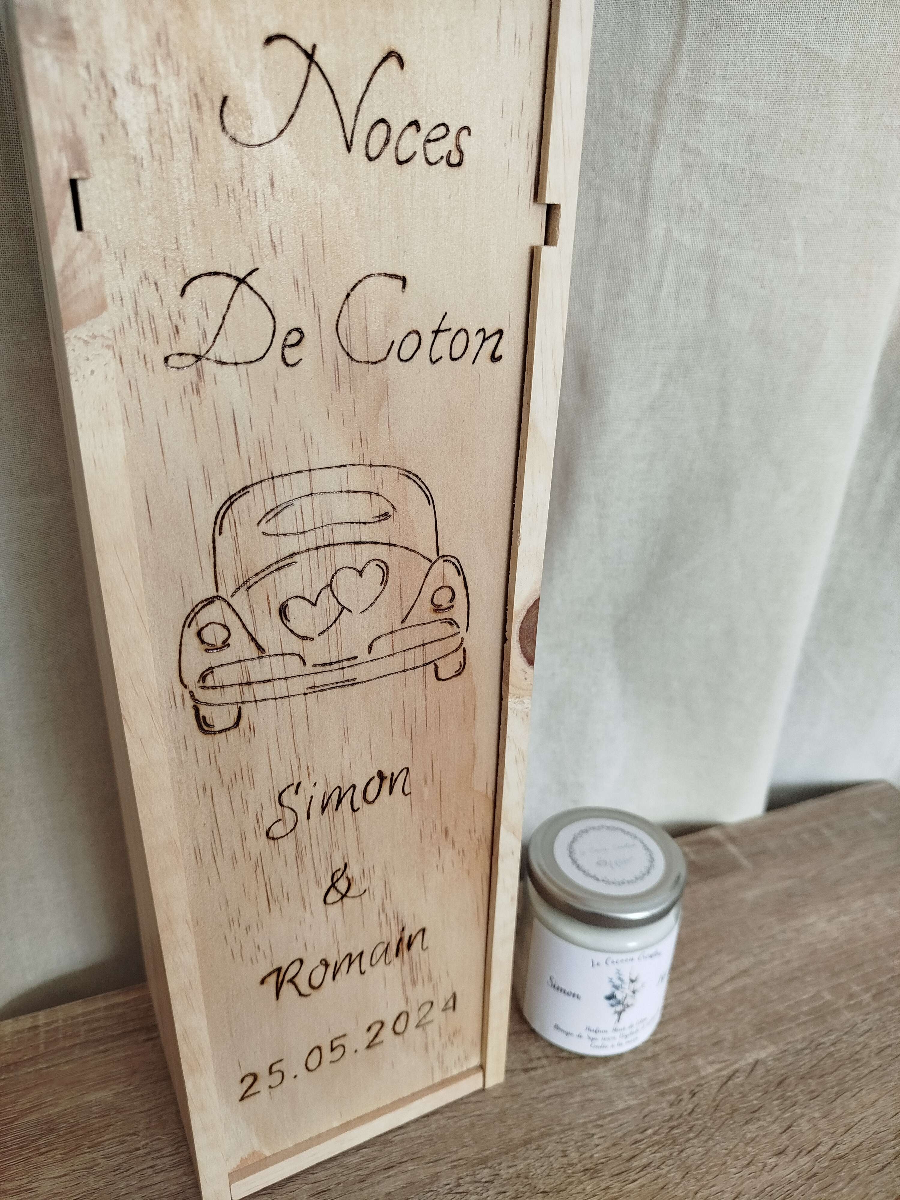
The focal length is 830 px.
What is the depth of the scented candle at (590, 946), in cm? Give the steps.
Endpoints: (611, 808), (580, 1053)
Real span ≈ 9.7 cm
Apparent span = √((611 − 580)² + (1053 − 808)²) = 247 px
Depth = focal length × real span / apparent span = 830 × 9.7 / 247 = 32.6 cm
